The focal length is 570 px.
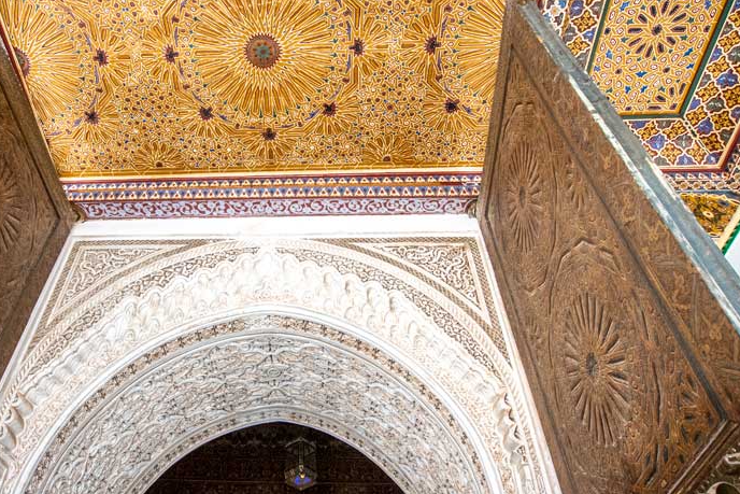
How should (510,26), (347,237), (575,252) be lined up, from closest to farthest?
(575,252) → (510,26) → (347,237)

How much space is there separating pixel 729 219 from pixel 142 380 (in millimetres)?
2882

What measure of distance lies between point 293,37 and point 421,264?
128cm

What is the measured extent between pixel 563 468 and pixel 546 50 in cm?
139

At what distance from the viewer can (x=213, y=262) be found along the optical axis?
9.12 feet

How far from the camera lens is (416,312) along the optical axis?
264 centimetres

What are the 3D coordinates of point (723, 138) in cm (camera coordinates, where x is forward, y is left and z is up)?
(295, -158, 50)

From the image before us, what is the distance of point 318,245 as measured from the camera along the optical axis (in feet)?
9.44

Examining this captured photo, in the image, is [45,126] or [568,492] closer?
[568,492]

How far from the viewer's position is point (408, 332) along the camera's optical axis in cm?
263

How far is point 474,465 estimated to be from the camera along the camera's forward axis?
236 centimetres

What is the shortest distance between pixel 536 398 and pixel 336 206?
4.60 feet

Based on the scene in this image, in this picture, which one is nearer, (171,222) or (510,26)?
(510,26)

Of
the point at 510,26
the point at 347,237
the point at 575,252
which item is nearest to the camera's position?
the point at 575,252

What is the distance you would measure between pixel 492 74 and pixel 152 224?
1.92 meters

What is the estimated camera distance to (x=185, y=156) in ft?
9.98

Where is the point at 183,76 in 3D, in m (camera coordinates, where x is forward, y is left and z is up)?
(2.81, 0.97, 0.88)

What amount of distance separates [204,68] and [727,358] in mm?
2470

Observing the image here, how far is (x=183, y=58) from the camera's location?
2754mm

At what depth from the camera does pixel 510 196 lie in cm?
253

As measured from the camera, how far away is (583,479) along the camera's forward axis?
185 cm

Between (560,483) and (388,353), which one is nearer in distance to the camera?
(560,483)

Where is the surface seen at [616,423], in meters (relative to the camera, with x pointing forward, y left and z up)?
(1.66, -0.64, -0.47)
